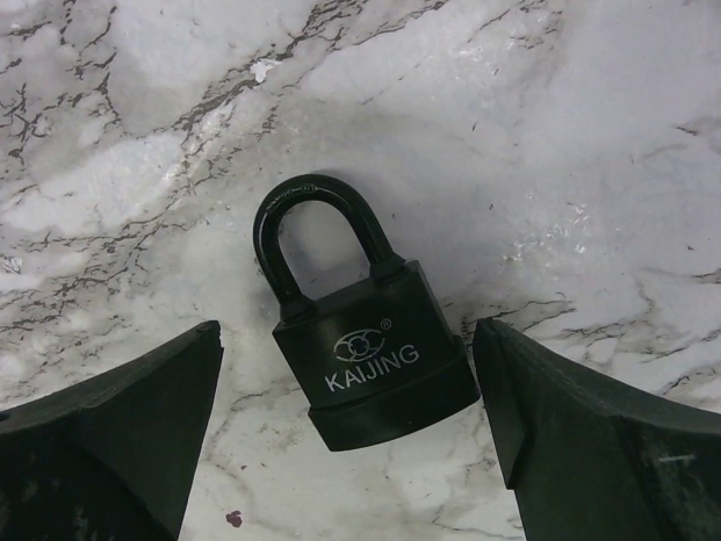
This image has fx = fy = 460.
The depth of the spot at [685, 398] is 16.4 centimeters.
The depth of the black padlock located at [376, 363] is 14.5 centimeters.
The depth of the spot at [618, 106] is 13.7 centimeters.
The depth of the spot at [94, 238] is 16.7 centimeters.
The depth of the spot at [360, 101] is 14.4 centimeters.
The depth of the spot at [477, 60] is 13.7 centimeters.
